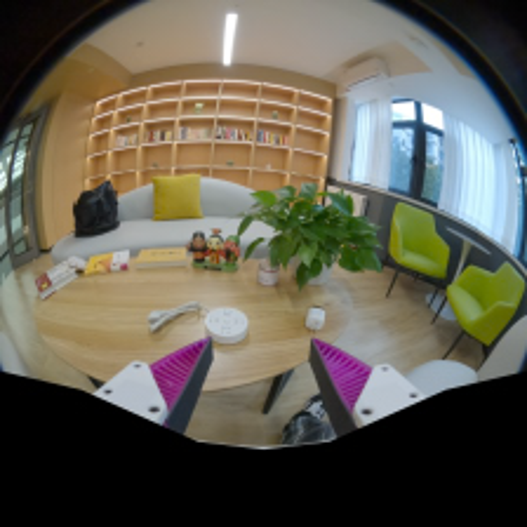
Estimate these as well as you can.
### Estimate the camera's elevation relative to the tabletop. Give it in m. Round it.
0.35 m

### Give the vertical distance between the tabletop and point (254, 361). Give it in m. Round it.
0.00 m

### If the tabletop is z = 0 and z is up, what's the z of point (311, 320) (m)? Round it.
0.04 m

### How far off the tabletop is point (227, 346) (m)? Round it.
0.00 m

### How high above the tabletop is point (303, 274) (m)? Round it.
0.12 m

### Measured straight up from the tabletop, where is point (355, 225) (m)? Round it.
0.25 m

